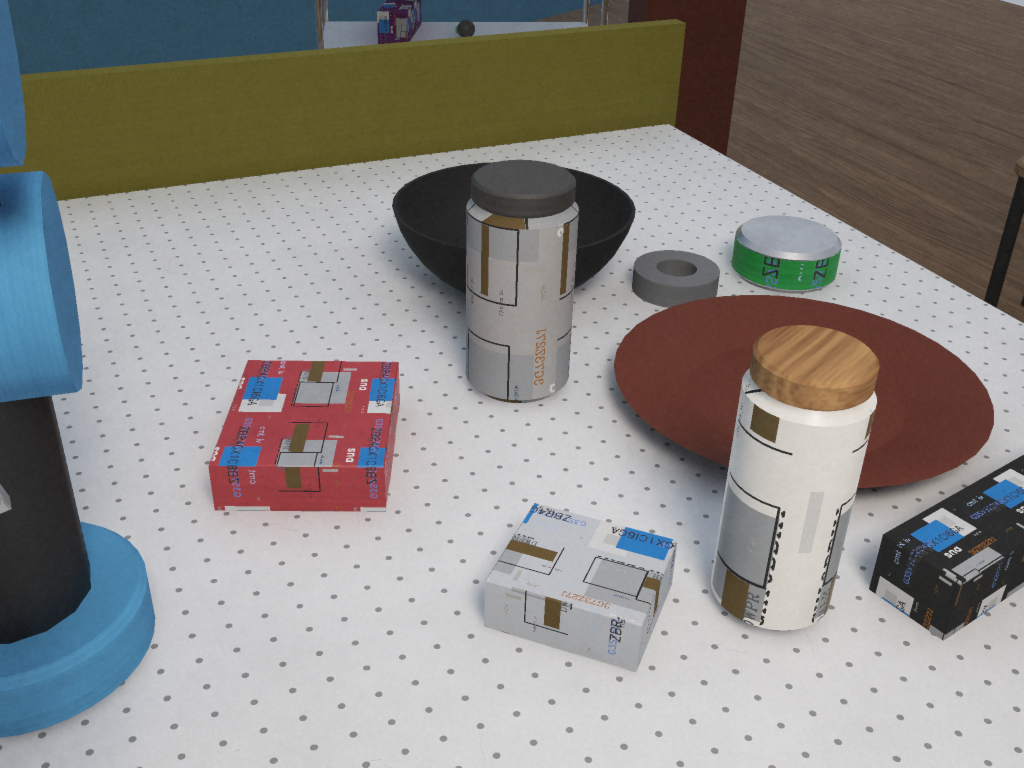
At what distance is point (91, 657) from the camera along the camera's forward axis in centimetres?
47.7

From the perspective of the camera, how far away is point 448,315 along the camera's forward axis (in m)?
0.825

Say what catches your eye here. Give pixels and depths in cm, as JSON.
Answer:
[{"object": "can", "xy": [786, 254], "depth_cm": 85.5}]

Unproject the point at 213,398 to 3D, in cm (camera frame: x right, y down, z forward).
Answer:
(-19.6, 1.0, 71.6)

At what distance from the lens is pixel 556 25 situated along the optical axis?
9.000 feet

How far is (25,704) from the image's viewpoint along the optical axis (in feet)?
1.528

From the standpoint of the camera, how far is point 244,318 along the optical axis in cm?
81.3

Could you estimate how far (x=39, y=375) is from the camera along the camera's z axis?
41.2 cm

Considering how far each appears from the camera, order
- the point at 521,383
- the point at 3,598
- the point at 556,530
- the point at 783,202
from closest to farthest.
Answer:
the point at 3,598
the point at 556,530
the point at 521,383
the point at 783,202

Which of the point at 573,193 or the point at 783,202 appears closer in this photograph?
the point at 573,193

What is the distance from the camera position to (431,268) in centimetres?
81.9

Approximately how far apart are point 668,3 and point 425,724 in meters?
1.747

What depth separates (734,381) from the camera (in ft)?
2.443

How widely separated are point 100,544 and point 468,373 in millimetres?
274

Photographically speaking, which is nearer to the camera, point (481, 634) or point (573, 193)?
point (481, 634)

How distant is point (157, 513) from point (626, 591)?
271mm

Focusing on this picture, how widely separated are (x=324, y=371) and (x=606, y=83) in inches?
24.81

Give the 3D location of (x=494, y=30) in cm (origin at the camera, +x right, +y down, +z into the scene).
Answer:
(-4.3, -86.9, 268.2)
